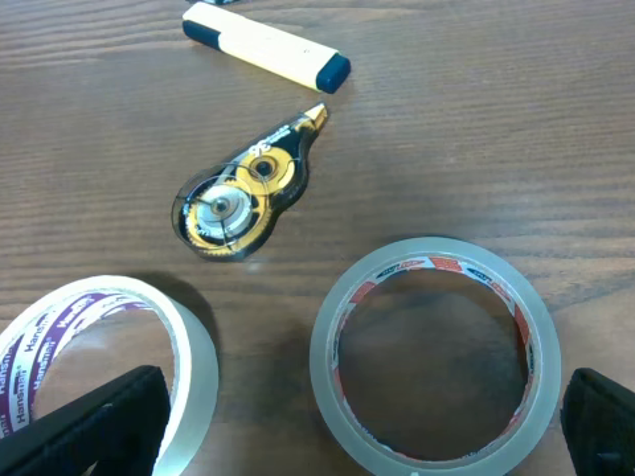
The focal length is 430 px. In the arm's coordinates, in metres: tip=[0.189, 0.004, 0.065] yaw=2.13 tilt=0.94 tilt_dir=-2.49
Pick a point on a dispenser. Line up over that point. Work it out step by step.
Dispenser: at (242, 198)
Going straight down, the gripper lands at: (382, 420)
Offset right in the image ≈ -0.064 m
Offset up in the image ≈ 0.097 m
Image right, in the arm's axes = (cos(yaw), sin(yaw)) = (cos(2.13), sin(2.13)) = (-0.531, 0.848)
Image up, in the arm's axes = (-sin(yaw), cos(yaw)) = (-0.848, -0.531)
Move = offset right × image right + offset up × image up = -0.064 × (-0.531, 0.848) + 0.097 × (-0.848, -0.531) = (-0.048, -0.106) m
New position = tip + move = (0.189, 0.004) + (-0.048, -0.106) = (0.141, -0.102) m
Length of the move = √((-0.048)² + (-0.106)²) = 0.116 m
Lined up to begin with (within 0.02 m)? 0.116 ≥ 0.02, so no
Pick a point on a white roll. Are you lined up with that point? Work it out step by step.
White roll: at (109, 294)
Going straight down, the gripper lands at: (382, 420)
Offset right in the image ≈ -0.114 m
Offset up in the image ≈ 0.048 m
Image right, in the arm's axes = (cos(yaw), sin(yaw)) = (cos(2.13), sin(2.13)) = (-0.531, 0.848)
Image up, in the arm's axes = (-sin(yaw), cos(yaw)) = (-0.848, -0.531)
Move = offset right × image right + offset up × image up = -0.114 × (-0.531, 0.848) + 0.048 × (-0.848, -0.531) = (0.020, -0.122) m
New position = tip + move = (0.189, 0.004) + (0.020, -0.122) = (0.209, -0.118) m
Length of the move = √(0.020² + (-0.122)²) = 0.124 m
Lined up (within 0.02 m)? 0.124 ≥ 0.02, so no
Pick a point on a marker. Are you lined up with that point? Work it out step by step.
Marker: at (267, 44)
Going straight down, the gripper lands at: (382, 420)
Offset right in the image ≈ -0.063 m
Offset up in the image ≈ 0.202 m
Image right, in the arm's axes = (cos(yaw), sin(yaw)) = (cos(2.13), sin(2.13)) = (-0.531, 0.848)
Image up, in the arm's axes = (-sin(yaw), cos(yaw)) = (-0.848, -0.531)
Move = offset right × image right + offset up × image up = -0.063 × (-0.531, 0.848) + 0.202 × (-0.848, -0.531) = (-0.138, -0.161) m
New position = tip + move = (0.189, 0.004) + (-0.138, -0.161) = (0.051, -0.157) m
Length of the move = √((-0.138)² + (-0.161)²) = 0.212 m
Lined up (within 0.02 m)? 0.212 ≥ 0.02, so no
